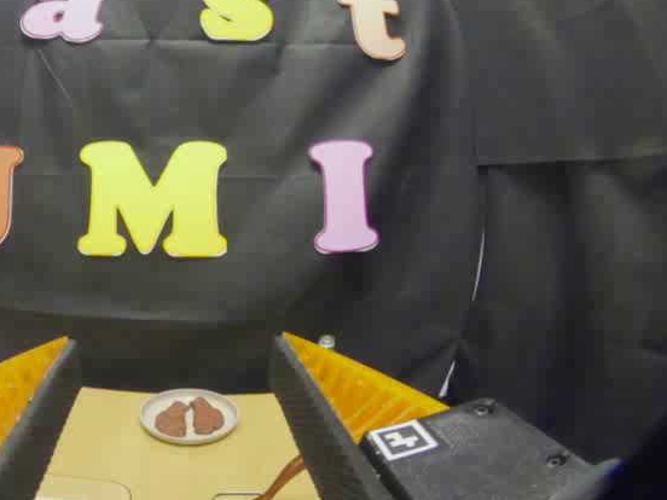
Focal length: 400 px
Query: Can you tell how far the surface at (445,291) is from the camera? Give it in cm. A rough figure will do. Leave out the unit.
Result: 111
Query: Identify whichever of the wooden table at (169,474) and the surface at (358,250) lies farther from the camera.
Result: surface at (358,250)
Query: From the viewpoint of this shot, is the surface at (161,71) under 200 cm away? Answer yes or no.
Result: Yes.
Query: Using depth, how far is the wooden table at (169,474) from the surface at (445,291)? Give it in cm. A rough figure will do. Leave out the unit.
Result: 87
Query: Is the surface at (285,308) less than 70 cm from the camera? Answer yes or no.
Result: No.
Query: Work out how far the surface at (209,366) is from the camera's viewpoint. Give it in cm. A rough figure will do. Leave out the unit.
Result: 91
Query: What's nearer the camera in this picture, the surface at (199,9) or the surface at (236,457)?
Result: surface at (236,457)
